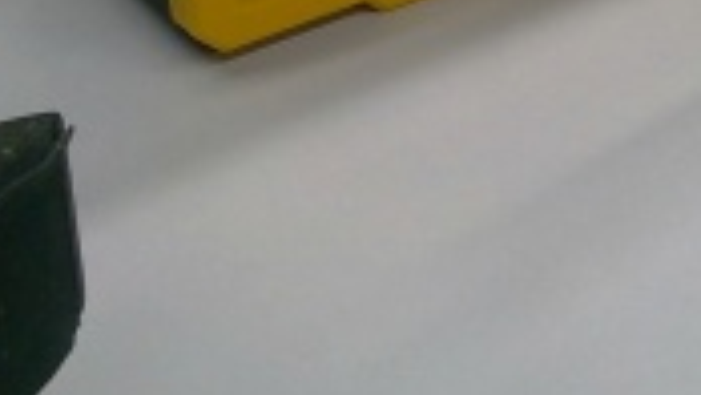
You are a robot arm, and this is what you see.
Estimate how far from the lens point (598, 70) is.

about 12.0in

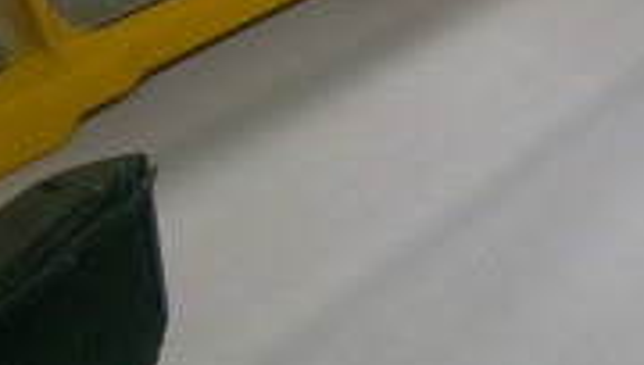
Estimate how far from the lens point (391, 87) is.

about 10.5in

